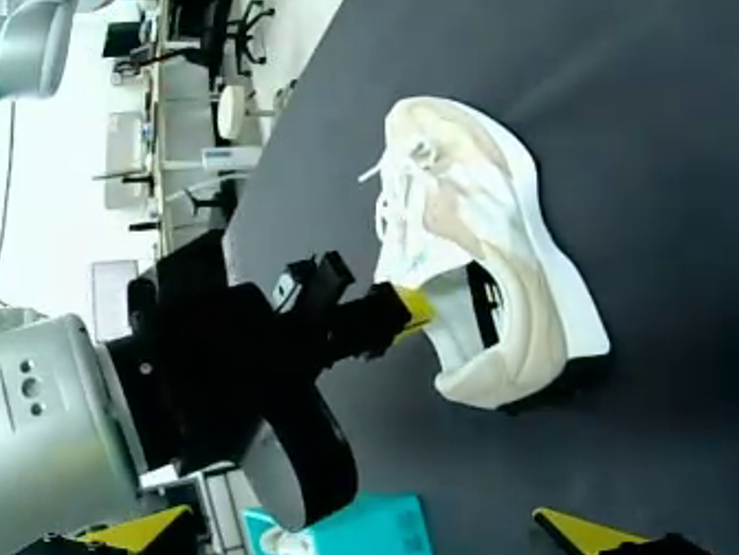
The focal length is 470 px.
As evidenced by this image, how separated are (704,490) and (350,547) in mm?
361

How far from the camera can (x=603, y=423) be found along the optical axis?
29.7 centimetres

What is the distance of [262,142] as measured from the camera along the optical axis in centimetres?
331.9

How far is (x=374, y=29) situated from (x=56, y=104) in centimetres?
430.5

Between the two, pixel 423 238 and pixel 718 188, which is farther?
pixel 423 238

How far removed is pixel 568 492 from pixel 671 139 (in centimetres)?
27.5

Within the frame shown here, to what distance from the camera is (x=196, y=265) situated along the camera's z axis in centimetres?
224.9

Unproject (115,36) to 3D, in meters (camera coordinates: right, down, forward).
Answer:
(-2.578, -2.608, 3.849)

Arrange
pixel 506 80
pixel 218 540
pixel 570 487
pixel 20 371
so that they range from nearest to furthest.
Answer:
1. pixel 20 371
2. pixel 570 487
3. pixel 506 80
4. pixel 218 540

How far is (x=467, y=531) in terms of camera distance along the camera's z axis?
427 millimetres

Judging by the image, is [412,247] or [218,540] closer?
[412,247]

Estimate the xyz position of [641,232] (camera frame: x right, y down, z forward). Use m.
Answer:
(0.180, -0.035, 0.272)

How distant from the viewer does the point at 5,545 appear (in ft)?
0.359

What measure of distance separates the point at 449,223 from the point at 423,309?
6.2cm

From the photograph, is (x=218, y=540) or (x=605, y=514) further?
(x=218, y=540)

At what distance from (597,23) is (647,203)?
5.59 inches

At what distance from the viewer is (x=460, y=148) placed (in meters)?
0.344

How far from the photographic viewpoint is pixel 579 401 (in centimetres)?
31.7

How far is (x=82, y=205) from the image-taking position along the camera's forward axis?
10.605ft

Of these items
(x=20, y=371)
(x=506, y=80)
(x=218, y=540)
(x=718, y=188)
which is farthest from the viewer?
(x=218, y=540)

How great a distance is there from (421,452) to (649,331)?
311 millimetres

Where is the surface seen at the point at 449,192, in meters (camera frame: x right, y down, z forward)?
(0.056, -0.061, 0.323)

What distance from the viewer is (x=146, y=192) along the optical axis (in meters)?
3.454
